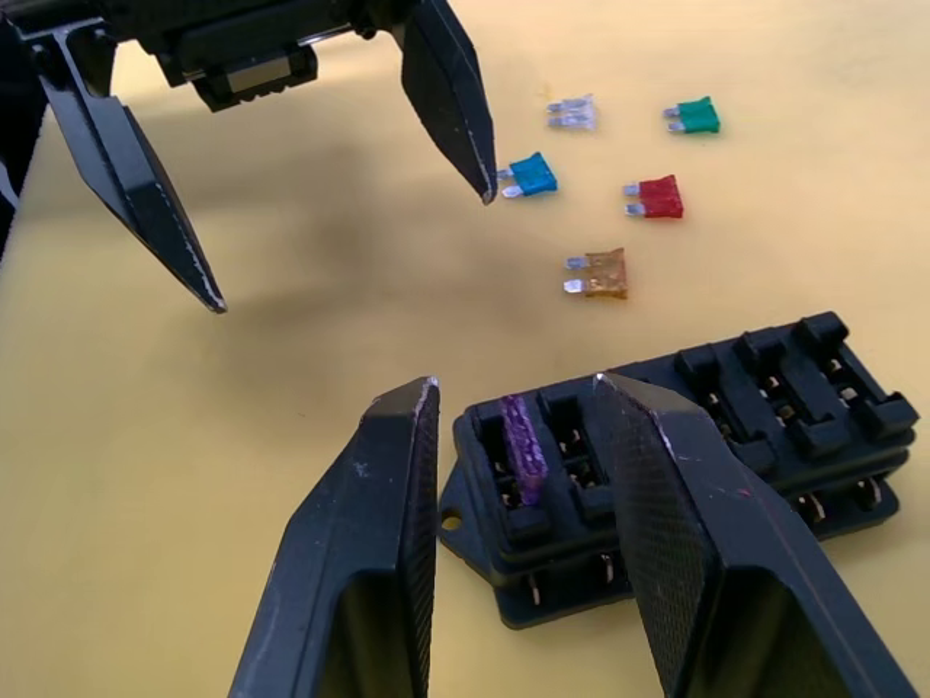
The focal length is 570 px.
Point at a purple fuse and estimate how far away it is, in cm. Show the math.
Position in the image: (520, 444)
Edge pixels: (508, 398), (538, 496)
Size in the image = √((538 - 508)² + (496 - 398)²) = 102 px
Real size ≈ 2.2 cm
Distance = focal length × real size / size in the image = 570 × 2.2 / 102 = 12.3 cm
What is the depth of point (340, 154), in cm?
20.5
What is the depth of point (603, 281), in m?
0.167
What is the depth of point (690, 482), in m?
0.066
